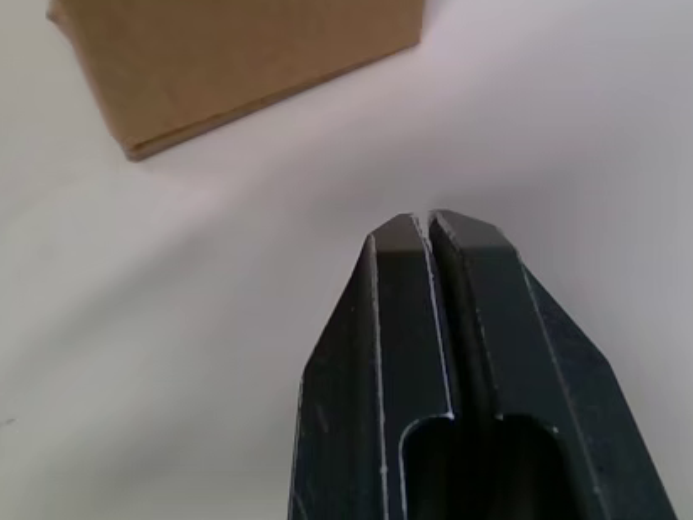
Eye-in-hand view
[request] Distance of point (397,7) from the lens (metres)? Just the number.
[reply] 0.126
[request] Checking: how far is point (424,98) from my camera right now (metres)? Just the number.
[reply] 0.131
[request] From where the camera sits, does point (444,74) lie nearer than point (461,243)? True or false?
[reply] false
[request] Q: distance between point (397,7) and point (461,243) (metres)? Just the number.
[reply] 0.067
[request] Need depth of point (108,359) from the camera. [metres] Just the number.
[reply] 0.108
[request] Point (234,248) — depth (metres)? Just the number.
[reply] 0.116
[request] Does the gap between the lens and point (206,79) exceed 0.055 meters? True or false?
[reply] true
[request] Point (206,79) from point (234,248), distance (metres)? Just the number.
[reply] 0.030
